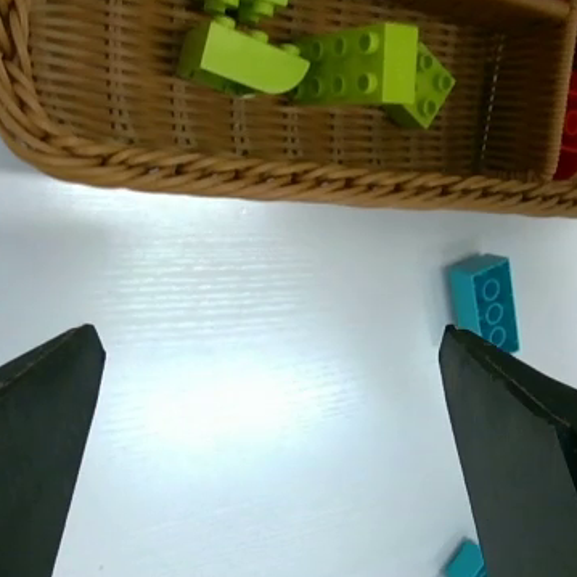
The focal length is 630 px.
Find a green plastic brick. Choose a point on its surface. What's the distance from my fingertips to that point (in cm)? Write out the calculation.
Where the fingertips would meet: at (268, 341), depth: about 14.9 cm
Green plastic brick: at (364, 65), depth: about 26.2 cm
Forward = object depth - fingertip depth = 26.2 - 14.9 = 11.3 cm
Right of the fingertips: about 3.5 cm
Down from the fingertips: about -10.1 cm
Distance = sqrt(forward^2 + right^2 + down^2) = sqrt(11.3^2 + 3.5^2 + (-10.1)^2) = 15.6 cm
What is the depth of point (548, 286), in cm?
43.2
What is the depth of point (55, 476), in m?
0.123
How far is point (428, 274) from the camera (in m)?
0.379
